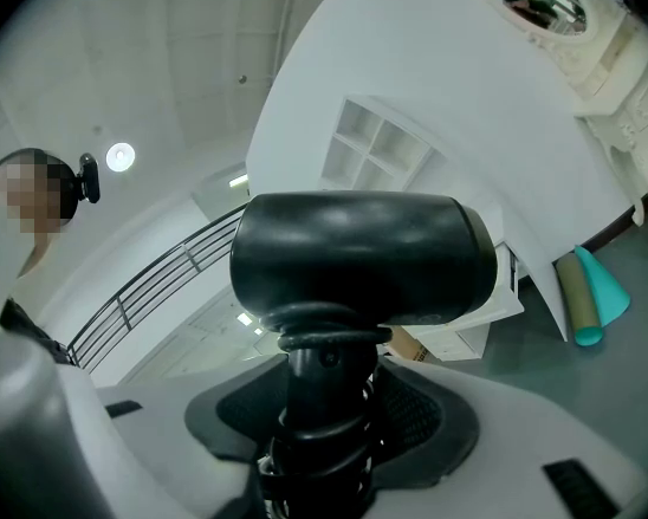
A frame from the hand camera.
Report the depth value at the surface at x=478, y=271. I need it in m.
0.070m

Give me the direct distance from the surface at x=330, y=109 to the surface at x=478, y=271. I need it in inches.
67.7in

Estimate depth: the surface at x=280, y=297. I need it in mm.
84mm

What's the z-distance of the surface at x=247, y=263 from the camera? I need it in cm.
8.2cm

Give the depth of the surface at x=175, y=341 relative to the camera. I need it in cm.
233.1cm

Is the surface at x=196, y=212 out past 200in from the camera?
nope

